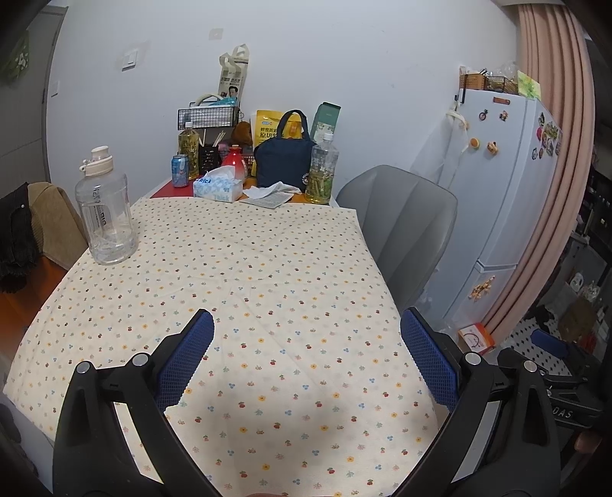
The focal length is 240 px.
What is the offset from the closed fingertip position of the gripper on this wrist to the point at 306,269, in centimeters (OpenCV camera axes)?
(0.1, 1.3, 32.4)

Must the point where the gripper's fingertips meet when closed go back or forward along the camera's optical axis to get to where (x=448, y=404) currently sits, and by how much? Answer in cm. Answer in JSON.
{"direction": "back", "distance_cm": 7.3}

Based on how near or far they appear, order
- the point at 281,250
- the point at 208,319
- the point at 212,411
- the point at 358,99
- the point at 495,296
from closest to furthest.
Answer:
the point at 208,319, the point at 212,411, the point at 281,250, the point at 358,99, the point at 495,296

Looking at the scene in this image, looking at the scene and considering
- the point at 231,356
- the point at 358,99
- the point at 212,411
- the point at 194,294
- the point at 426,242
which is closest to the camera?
the point at 212,411

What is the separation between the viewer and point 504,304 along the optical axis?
105.3 centimetres

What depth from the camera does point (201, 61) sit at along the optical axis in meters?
0.766

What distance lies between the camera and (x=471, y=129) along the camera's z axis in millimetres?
883

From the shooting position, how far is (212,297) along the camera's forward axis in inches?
13.83

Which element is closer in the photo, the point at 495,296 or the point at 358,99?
the point at 358,99

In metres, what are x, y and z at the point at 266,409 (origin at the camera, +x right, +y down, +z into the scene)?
(-0.045, 0.186, 0.215)

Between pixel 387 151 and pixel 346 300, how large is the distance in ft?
3.263

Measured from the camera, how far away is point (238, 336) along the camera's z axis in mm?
300

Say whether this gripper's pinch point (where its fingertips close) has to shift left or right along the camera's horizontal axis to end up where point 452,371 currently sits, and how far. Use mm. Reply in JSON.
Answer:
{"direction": "right", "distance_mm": 51}

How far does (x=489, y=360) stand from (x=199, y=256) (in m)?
1.693

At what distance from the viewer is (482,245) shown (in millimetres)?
895

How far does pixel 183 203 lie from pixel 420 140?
1188 millimetres

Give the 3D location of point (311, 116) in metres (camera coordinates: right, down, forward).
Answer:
(0.029, -0.602, 0.991)

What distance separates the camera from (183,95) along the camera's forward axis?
2.749ft

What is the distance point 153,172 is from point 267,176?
0.712 m

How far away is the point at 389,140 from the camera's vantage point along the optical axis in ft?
3.560

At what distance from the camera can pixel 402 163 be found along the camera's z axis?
1.155 metres

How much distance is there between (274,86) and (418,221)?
2.776 feet

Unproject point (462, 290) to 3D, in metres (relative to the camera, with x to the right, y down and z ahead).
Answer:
(0.816, 0.237, 1.012)

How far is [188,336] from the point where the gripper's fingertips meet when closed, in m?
0.068

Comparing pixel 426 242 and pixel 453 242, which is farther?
pixel 453 242
